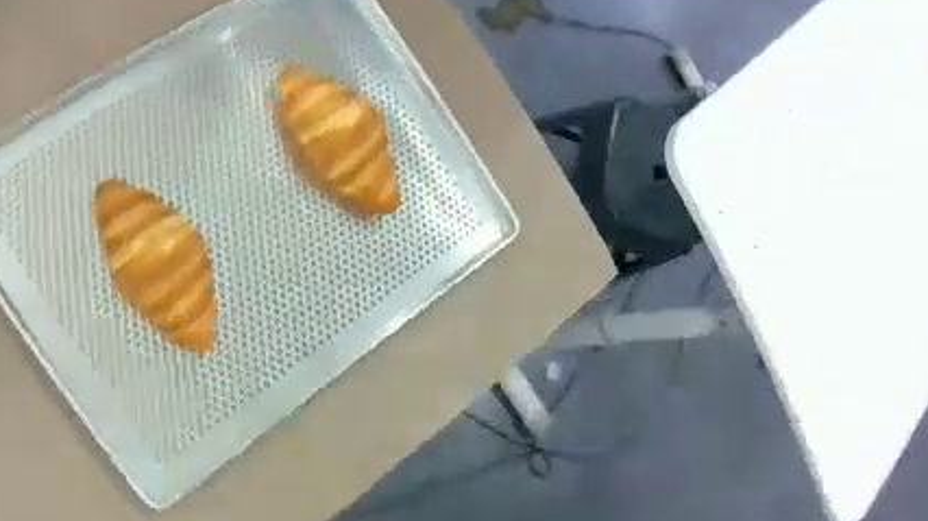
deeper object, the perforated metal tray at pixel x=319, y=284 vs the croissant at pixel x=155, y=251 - The perforated metal tray.
